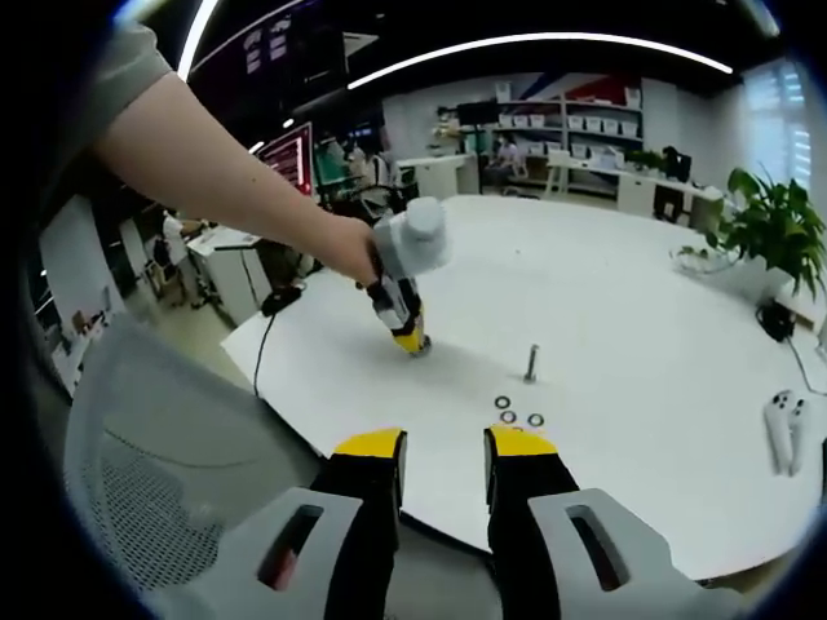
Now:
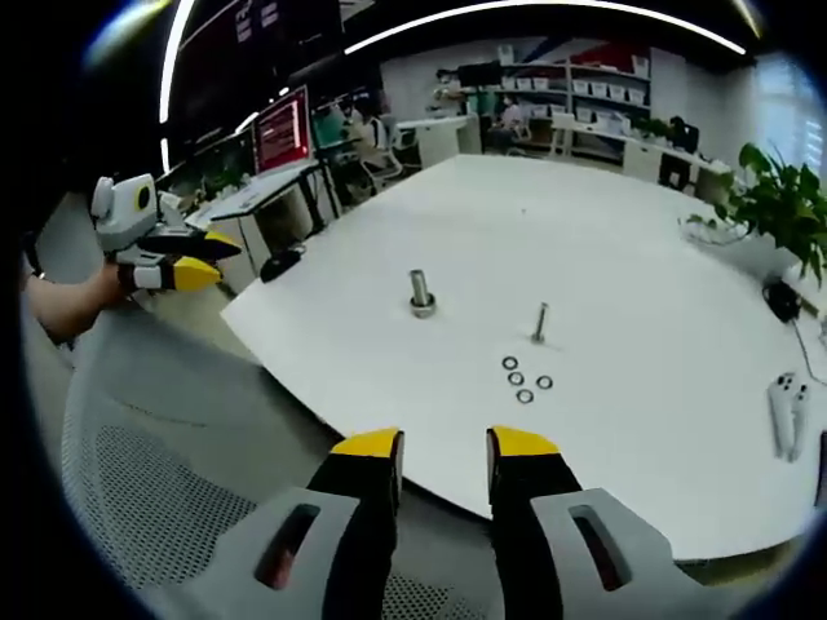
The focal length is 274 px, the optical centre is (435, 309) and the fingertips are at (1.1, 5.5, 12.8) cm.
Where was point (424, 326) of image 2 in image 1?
[420, 366]
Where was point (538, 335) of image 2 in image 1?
[529, 375]
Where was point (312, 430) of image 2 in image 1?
[311, 464]
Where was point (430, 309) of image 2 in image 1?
[426, 350]
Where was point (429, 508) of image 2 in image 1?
[429, 542]
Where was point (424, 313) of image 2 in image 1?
[420, 353]
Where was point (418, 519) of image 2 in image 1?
[417, 552]
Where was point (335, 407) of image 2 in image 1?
[334, 442]
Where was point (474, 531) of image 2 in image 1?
[471, 562]
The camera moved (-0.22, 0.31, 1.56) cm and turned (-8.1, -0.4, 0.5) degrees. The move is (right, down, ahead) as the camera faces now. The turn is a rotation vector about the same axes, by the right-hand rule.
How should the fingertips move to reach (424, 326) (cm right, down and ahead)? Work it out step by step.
Match in image 1: (420, 366)
Lens distortion: small
Without the rotation = (420, 366) rotated by (8.1, 0.4, -0.5) degrees = (423, 327)
Disparity in x = 423 − 424 = -1 px, too small to triangulate
Estimated depth ≈ 37.6 cm
Right of the camera = (x − centre x) × depth / focal length = (424 − 435) × 37.6 / 274 = -1.5 cm
Down from the camera = (y − centre y) × depth / focal length = (326 − 309) × 37.6 / 274 = 2.3 cm
From the fingertips = (right, down, depth) − fingertips = (-1.5, 2.3, 37.6) − (1.1, 5.5, 12.8) = (-2.6, -3.2, 24.8) cm
Between the fingers? no
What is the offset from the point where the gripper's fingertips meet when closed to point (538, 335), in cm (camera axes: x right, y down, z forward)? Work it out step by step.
Match in image 1: (529, 375)
Lens distortion: small
Without the rotation = (529, 375) rotated by (8.1, 0.4, -0.5) degrees = (529, 334)
Disparity in x = 529 − 538 = -9 px, too small to triangulate
Estimated depth ≈ 31.9 cm
Right of the camera ≈ 12.7 cm
Down from the camera ≈ 3.2 cm
From the fingertips = (right, down, depth) − fingertips = (12.7, 3.2, 31.9) − (1.1, 5.5, 12.8) = (11.6, -2.3, 19.1) cm
Between the fingers? no
